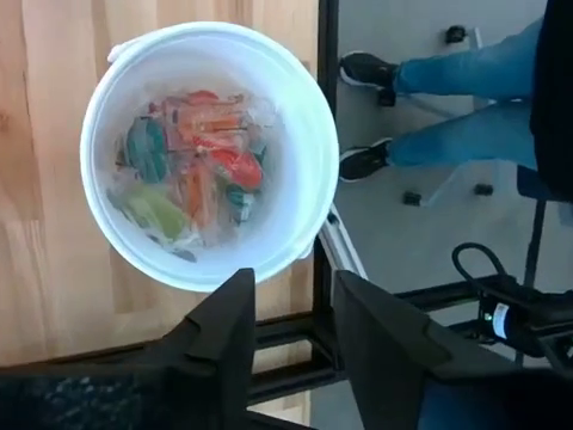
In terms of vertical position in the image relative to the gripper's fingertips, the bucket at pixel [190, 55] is further up.
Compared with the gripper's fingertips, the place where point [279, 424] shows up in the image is lower.
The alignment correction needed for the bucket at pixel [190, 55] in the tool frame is 51 mm to the left and 68 mm up.
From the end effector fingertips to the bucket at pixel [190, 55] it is 166 mm.
